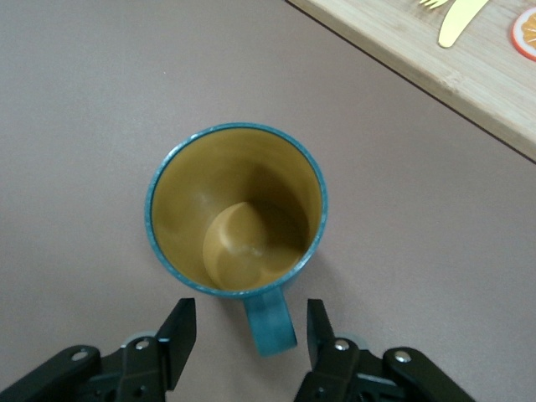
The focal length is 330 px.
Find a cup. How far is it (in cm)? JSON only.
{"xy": [237, 198], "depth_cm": 23.6}
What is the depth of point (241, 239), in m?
0.236
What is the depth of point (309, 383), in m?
0.088
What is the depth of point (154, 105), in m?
0.286
